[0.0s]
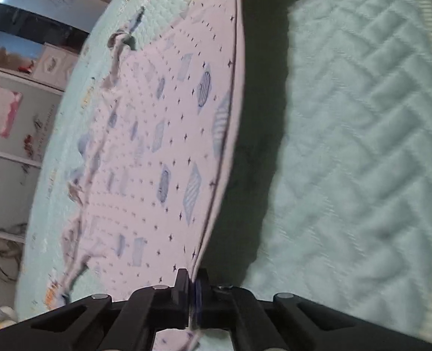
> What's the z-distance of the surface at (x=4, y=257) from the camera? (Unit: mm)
1823
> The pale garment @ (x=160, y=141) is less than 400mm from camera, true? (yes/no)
Yes.
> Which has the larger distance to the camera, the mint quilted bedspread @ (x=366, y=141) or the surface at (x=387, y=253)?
mint quilted bedspread @ (x=366, y=141)
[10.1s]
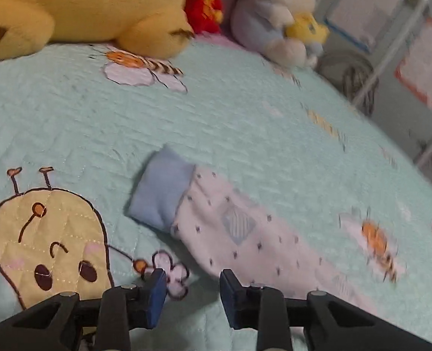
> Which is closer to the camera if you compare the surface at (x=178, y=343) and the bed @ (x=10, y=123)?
surface at (x=178, y=343)
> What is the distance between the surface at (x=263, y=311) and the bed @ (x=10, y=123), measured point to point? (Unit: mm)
222
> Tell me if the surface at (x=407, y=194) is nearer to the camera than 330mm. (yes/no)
No.
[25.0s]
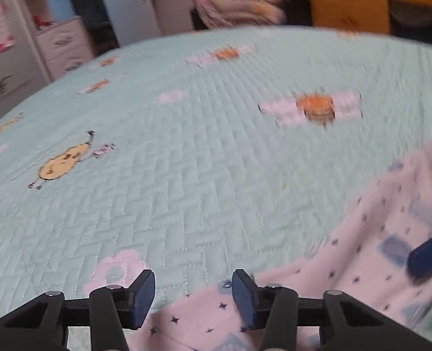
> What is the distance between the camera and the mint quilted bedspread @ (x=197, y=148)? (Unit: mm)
308
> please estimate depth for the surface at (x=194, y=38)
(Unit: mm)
917
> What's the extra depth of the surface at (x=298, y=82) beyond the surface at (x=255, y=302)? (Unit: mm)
324
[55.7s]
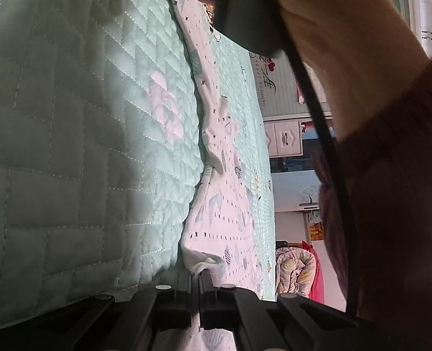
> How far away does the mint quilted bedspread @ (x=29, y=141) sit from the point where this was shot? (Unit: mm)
74
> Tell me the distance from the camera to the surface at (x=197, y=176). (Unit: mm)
254
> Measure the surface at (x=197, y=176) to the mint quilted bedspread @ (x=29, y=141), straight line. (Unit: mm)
186
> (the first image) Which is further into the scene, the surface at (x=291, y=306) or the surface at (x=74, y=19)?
surface at (x=74, y=19)
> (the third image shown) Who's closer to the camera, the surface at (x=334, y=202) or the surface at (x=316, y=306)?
surface at (x=316, y=306)
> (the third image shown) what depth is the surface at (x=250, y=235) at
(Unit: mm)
198
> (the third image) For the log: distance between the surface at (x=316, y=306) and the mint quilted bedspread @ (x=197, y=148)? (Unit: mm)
236
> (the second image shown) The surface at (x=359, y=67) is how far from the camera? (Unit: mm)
1834
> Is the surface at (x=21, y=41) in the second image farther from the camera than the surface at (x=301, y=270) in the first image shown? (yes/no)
Yes.
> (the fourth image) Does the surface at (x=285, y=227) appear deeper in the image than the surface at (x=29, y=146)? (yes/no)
Yes.
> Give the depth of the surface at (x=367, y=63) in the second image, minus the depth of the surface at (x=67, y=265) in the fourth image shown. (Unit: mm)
1699
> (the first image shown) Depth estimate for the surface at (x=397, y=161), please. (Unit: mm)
105
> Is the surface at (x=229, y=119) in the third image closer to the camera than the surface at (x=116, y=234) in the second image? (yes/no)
No.
